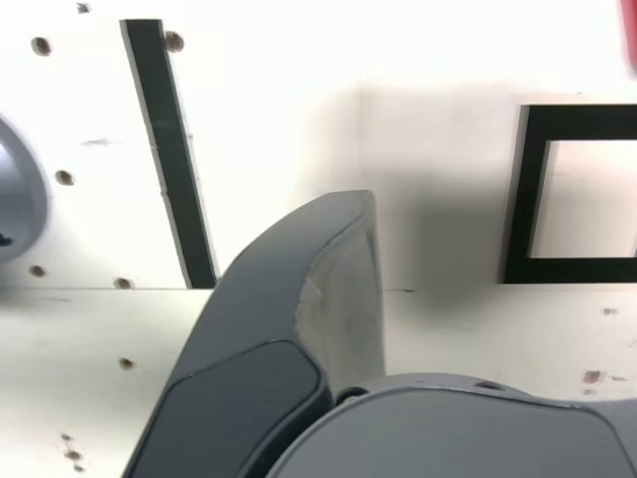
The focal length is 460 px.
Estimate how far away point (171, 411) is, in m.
0.07
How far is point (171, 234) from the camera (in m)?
0.26
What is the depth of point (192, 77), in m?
0.22
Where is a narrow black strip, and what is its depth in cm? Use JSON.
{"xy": [148, 62], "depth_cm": 21.7}
